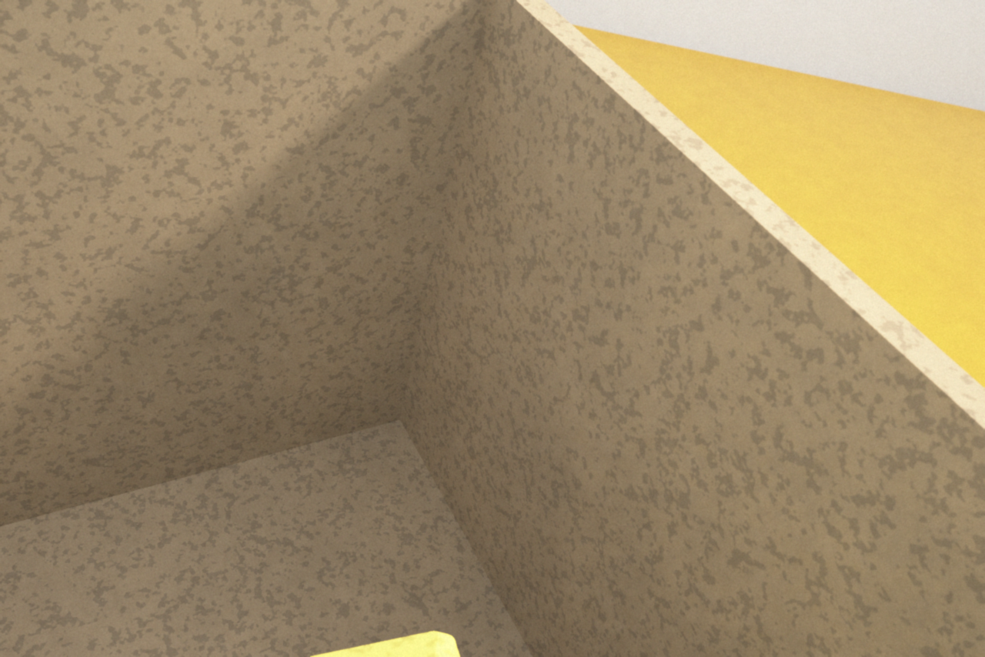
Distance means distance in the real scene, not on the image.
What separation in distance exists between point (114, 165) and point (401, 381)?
13.4 cm

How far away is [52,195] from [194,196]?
31 mm

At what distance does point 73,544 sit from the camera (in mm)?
257

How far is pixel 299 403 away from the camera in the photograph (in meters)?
0.285

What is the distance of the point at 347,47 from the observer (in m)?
0.203

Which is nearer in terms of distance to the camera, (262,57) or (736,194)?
(736,194)

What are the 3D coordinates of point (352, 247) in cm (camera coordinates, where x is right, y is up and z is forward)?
(-4.1, 2.4, 24.8)

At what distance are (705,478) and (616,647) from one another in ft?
0.221

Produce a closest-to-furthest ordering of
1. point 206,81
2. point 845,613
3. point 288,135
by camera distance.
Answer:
point 845,613 → point 206,81 → point 288,135

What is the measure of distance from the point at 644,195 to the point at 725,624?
0.092 meters

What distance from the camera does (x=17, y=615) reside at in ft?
0.784

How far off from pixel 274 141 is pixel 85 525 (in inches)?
5.47

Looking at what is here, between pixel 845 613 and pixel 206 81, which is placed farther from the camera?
pixel 206 81

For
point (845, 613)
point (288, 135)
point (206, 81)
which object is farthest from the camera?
point (288, 135)

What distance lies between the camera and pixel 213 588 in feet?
0.842

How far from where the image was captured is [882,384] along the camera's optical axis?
136mm

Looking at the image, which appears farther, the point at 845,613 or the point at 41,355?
the point at 41,355

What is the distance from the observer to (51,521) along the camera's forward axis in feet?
0.857

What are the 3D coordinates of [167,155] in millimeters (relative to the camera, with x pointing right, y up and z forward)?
(-76, 40, 200)

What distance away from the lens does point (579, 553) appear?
0.226m

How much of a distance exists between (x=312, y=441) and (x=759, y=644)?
0.582 ft

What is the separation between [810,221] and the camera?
2269mm

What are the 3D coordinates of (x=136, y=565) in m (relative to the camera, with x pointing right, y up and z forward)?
(-0.107, -0.072, 0.257)
